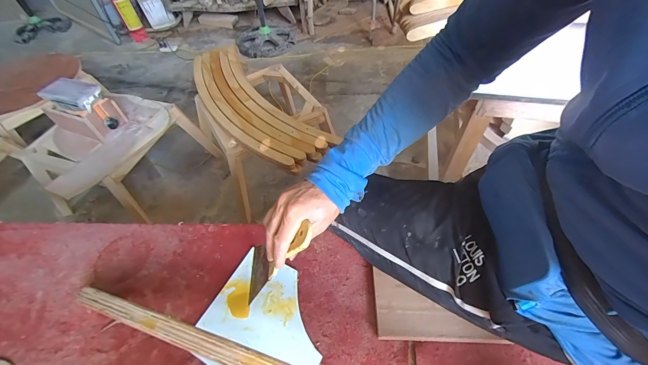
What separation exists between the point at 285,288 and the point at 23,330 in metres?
0.443

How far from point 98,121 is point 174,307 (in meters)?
0.983

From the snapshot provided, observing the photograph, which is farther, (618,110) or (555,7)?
(555,7)

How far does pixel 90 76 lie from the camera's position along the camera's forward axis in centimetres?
150.7

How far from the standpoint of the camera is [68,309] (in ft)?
1.675

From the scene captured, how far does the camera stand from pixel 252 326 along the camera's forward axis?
1.534 ft

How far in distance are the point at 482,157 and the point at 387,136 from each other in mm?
934

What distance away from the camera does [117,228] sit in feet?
1.959

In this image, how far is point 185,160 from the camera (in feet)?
5.844

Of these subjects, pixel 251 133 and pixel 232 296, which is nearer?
pixel 232 296

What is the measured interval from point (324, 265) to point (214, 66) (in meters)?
1.262

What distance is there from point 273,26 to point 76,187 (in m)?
2.033

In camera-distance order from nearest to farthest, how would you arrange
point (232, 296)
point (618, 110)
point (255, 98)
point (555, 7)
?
point (618, 110) < point (555, 7) < point (232, 296) < point (255, 98)

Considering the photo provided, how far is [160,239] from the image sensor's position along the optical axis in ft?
1.906

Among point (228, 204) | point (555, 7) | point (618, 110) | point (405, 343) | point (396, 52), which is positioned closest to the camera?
point (618, 110)

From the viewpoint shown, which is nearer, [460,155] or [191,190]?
[460,155]

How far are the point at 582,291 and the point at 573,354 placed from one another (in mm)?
77

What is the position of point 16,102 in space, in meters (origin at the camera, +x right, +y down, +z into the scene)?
(-1.497, -0.389, 1.434)

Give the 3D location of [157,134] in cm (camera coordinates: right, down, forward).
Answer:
(-68.7, -19.7, 121.9)

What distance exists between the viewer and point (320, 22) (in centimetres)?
260.9

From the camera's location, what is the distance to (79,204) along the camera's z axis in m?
1.520

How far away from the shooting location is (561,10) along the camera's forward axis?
275mm

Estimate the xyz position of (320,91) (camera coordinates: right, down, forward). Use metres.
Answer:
(-0.021, -0.615, 2.007)
